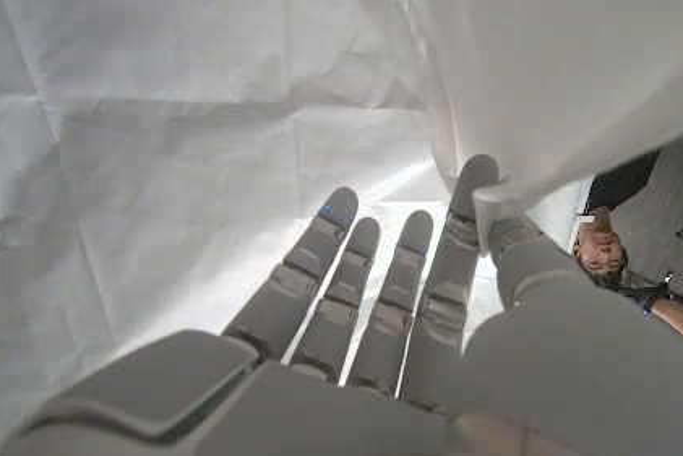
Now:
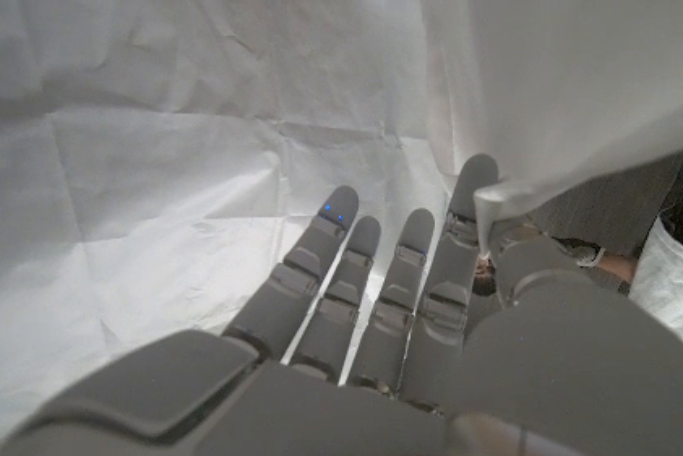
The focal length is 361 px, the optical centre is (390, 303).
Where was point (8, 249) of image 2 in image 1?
[255, 221]
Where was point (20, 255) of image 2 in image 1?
[261, 227]
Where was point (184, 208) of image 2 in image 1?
[368, 192]
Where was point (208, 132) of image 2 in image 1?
[396, 124]
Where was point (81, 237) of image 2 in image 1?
[300, 214]
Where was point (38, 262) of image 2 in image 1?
[270, 233]
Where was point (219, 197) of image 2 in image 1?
[395, 182]
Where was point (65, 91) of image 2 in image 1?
[303, 95]
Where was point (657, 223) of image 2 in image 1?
out of view
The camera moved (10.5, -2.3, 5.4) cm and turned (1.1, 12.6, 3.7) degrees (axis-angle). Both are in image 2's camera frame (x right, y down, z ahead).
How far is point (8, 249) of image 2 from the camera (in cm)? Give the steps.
Same point in image 1: (255, 221)
Lens distortion: small
With the camera's turn undone = (255, 221) rotated by (-1.1, -12.6, -3.7) degrees = (150, 232)
Parallax in x = 150 - 8 = 142 px
Pixels from centre = 150 - 390 = -240 px
Depth = (focal length * move right - pixels from centre * move ahead) / parallax = (361 * 10.5 - (-240) * 5.4) / 142 = (3790.5 - (-1296)) / 142 = 5086.5 / 142 = 35.8 cm
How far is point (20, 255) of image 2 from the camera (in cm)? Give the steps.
Same point in image 1: (261, 227)
Lens distortion: small
With the camera's turn undone = (261, 227) rotated by (-1.1, -12.6, -3.7) degrees = (158, 238)
Parallax in x = 158 - 20 = 138 px
Pixels from centre = 158 - 390 = -232 px
Depth = (focal length * move right - pixels from centre * move ahead) / parallax = (361 * 10.5 - (-232) * 5.4) / 138 = (3790.5 - (-1252.8)) / 138 = 5043.3 / 138 = 36.5 cm
